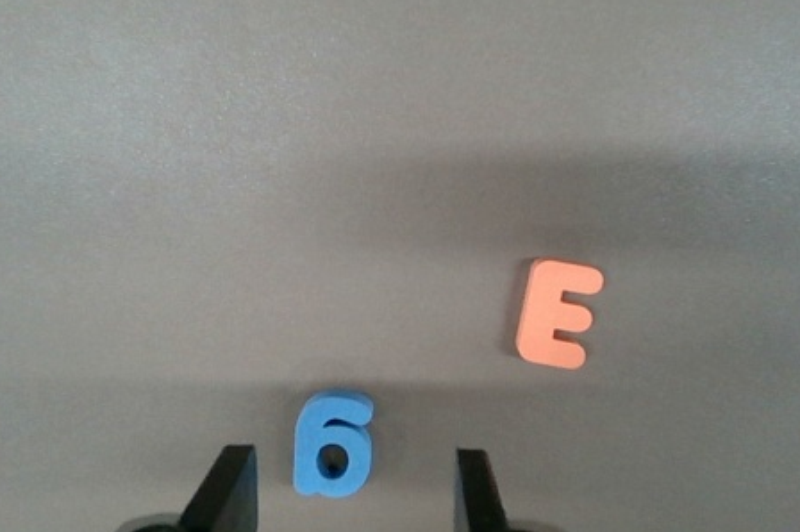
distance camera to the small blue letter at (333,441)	21.3 cm.
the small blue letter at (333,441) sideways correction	Left 0.9 cm.
